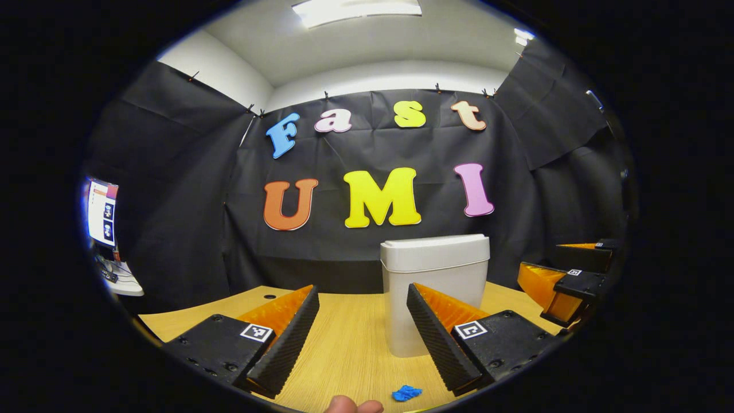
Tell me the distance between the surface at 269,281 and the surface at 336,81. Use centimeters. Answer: approx. 183.2 cm
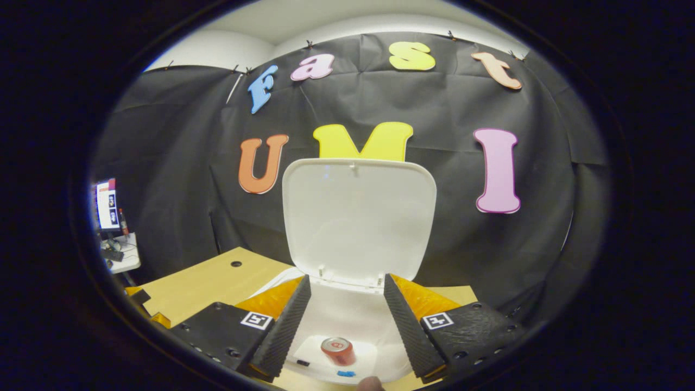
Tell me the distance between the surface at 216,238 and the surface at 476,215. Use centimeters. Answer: approx. 132.5 cm
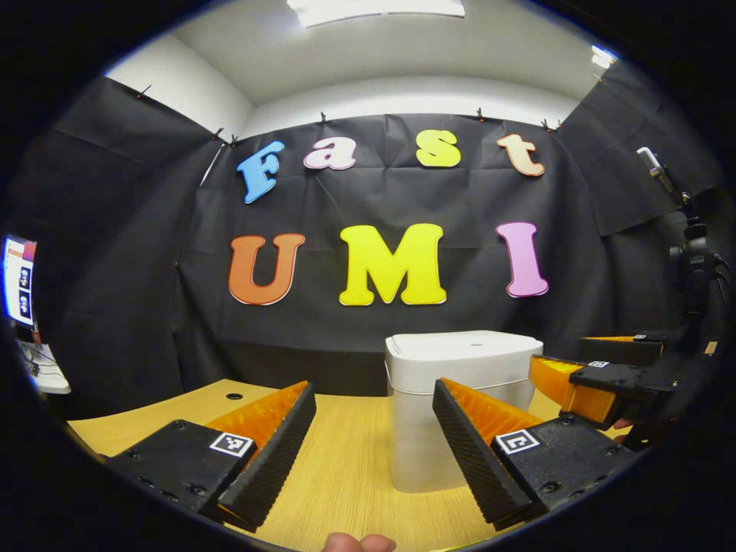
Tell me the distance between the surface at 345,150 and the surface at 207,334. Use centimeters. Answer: approx. 98.4 cm
